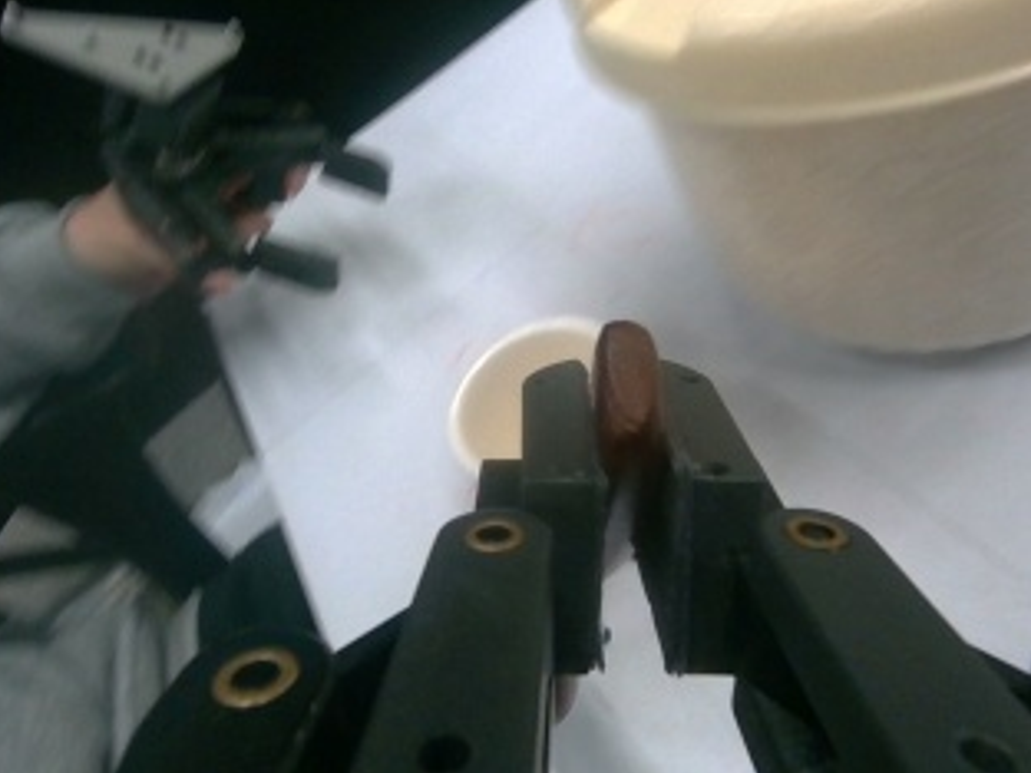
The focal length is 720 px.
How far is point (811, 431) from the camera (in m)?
0.260
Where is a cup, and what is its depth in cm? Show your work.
Position in the image: (500, 394)
Opposite edges: (456, 458), (570, 317)
Span in pixels = √((570 - 456)² + (458 - 317)²) = 181 px
True span ≈ 6.1 cm
Distance = focal length · true span / span in pixels = 720 · 6.1 / 181 = 24.3 cm
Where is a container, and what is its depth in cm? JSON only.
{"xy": [940, 166], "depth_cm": 17.4}
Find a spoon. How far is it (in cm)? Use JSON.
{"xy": [626, 388], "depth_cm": 9.1}
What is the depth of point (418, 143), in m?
0.510
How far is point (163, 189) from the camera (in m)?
0.346
